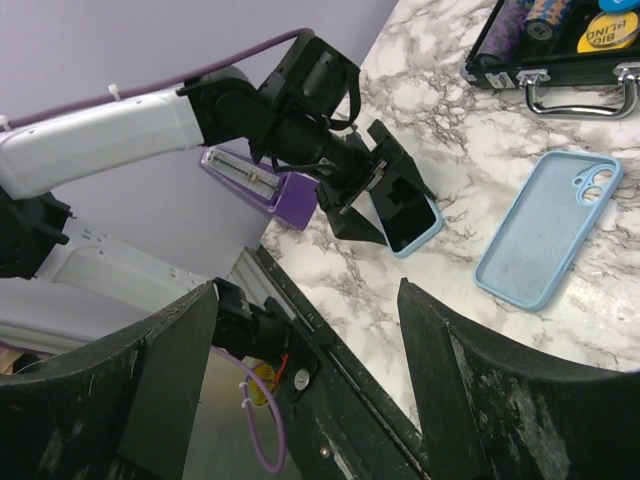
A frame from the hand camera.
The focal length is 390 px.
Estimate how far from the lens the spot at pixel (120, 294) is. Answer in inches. 17.4 inches
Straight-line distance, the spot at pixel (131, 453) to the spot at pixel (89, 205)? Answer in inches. 27.7 inches
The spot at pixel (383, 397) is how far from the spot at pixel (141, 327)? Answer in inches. 15.1 inches
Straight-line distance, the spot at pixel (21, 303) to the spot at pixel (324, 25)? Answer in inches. 29.3 inches
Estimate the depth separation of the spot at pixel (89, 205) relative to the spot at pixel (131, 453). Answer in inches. 23.3 inches
